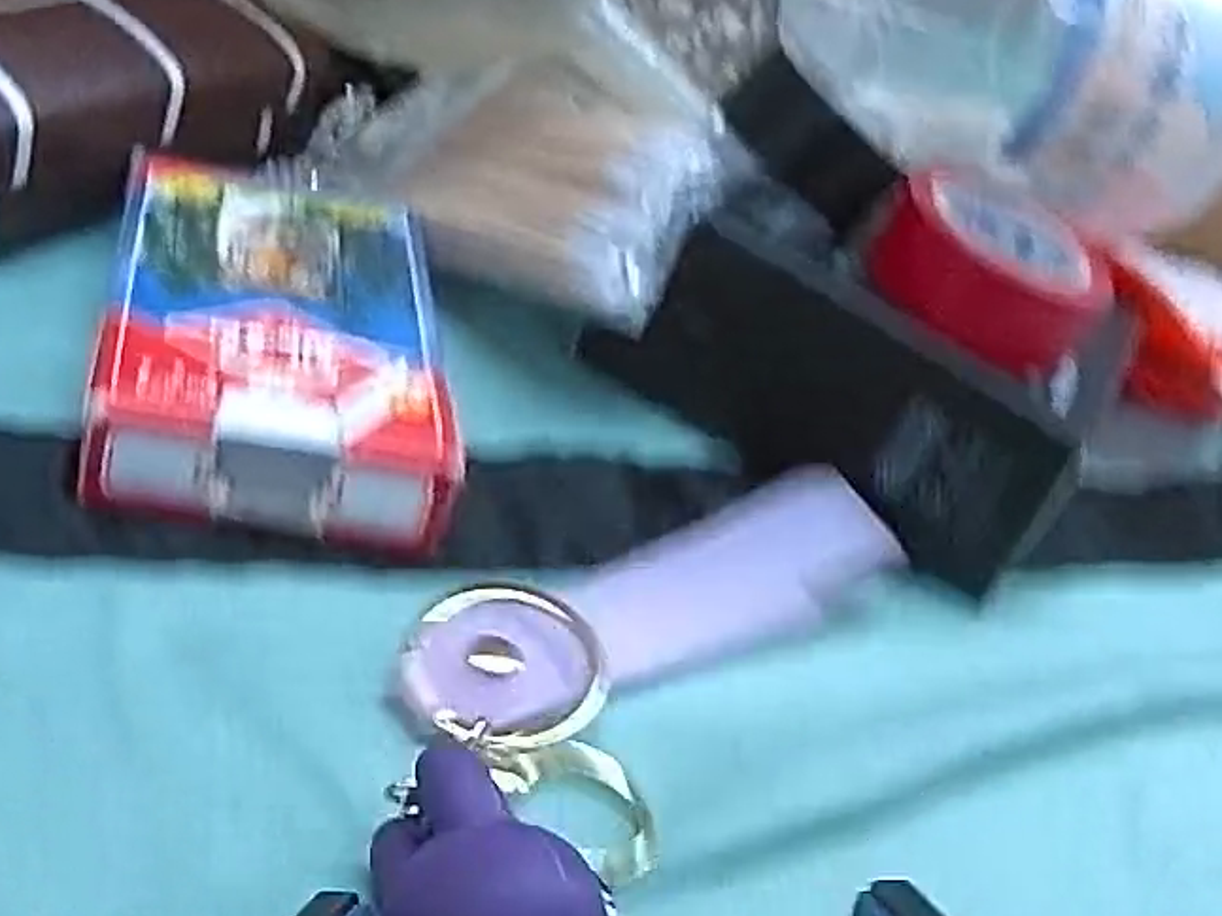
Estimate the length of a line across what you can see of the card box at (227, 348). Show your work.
Real size ≈ 5.8 cm
Endpoints: (101, 328), (448, 385)
Size in the image = √((448 - 101)² + (385 - 328)²) = 352 px
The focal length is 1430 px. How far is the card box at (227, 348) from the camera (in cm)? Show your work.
Depth = focal length · real size / size in the image = 1430 · 5.8 / 352 = 23.6 cm
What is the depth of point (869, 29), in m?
0.298
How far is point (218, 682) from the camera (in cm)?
19.3
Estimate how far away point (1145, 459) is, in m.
0.350
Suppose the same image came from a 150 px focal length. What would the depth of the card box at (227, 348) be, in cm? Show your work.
Depth = focal length · real size / size in the image = 150 · 5.8 / 352 = 2.5 cm
